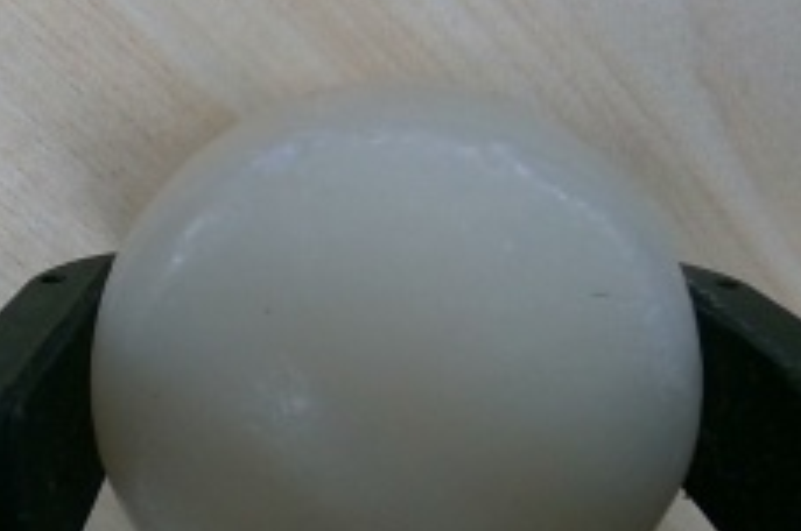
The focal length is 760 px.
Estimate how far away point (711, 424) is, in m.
0.083
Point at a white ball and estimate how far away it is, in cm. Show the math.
Pixel: (400, 372)
Endpoints: (96, 375), (697, 375)
Apparent size = 697 - 96 = 601 px
Real size ≈ 6.2 cm
Distance = focal length · real size / apparent size = 760 · 6.2 / 601 = 7.8 cm
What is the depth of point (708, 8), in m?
0.112
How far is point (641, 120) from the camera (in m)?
0.117
